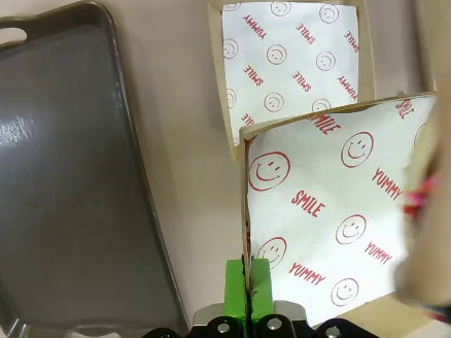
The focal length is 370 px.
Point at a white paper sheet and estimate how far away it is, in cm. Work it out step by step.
Pixel: (290, 53)
Endpoints: (225, 74), (357, 68)
Size in the image = sqrt((357 - 225)^2 + (74 - 68)^2) = 132 px
Real size ≈ 12.2 cm
Depth = focal length * real size / size in the image = 370 * 12.2 / 132 = 34.2 cm
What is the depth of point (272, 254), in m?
0.14
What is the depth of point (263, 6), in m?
0.31
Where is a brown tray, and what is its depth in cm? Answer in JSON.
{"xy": [34, 154], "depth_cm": 34.6}
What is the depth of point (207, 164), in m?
0.36
